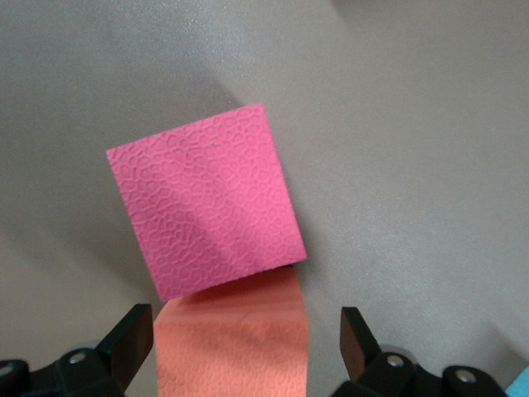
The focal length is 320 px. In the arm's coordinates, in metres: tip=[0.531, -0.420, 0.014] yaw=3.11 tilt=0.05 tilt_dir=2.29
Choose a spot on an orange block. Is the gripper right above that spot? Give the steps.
Orange block: at (231, 348)
Spot straight below the gripper: (246, 323)
Offset right in the image ≈ -0.003 m
Offset up in the image ≈ 0.013 m, after correcting for the viewing angle (in raw pixels, the point is below the landing spot)
Image right, in the arm's axes = (cos(yaw), sin(yaw)) = (cos(3.11), sin(3.11)) = (-1.000, 0.032)
Image up, in the arm's axes = (-sin(yaw), cos(yaw)) = (-0.032, -1.000)
Move = offset right × image right + offset up × image up = -0.003 × (-1.000, 0.032) + 0.013 × (-0.032, -1.000) = (0.003, -0.013) m
Target = tip + move = (0.531, -0.420) + (0.003, -0.013) = (0.534, -0.433) m
Distance to move = √(0.003² + (-0.013)²) = 0.013 m
Lined up (within 0.02 m)? 0.013 < 0.02, so yes
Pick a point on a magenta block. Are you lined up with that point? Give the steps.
Magenta block: at (204, 211)
Spot straight below the gripper: (246, 323)
Offset right in the image ≈ -0.012 m
Offset up in the image ≈ 0.065 m
Image right, in the arm's axes = (cos(yaw), sin(yaw)) = (cos(3.11), sin(3.11)) = (-1.000, 0.032)
Image up, in the arm's axes = (-sin(yaw), cos(yaw)) = (-0.032, -1.000)
Move = offset right × image right + offset up × image up = -0.012 × (-1.000, 0.032) + 0.065 × (-0.032, -1.000) = (0.010, -0.065) m
Target = tip + move = (0.531, -0.420) + (0.010, -0.065) = (0.541, -0.485) m
Distance to move = √(0.010² + (-0.065)²) = 0.066 m
Lined up (within 0.02 m)? 0.066 ≥ 0.02, so no
